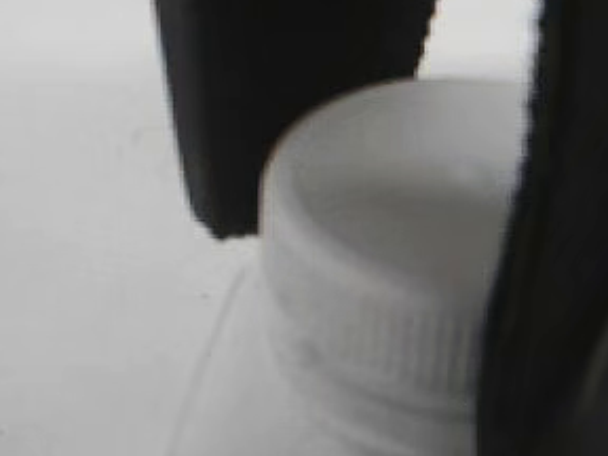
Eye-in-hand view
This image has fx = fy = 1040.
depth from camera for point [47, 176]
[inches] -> About 11.6 in
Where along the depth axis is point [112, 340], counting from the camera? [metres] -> About 0.251 m
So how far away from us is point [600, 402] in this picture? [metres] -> About 0.072 m
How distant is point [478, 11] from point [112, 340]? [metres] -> About 0.205 m
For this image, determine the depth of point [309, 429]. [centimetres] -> About 9.2 cm
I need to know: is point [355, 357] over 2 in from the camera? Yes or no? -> Yes
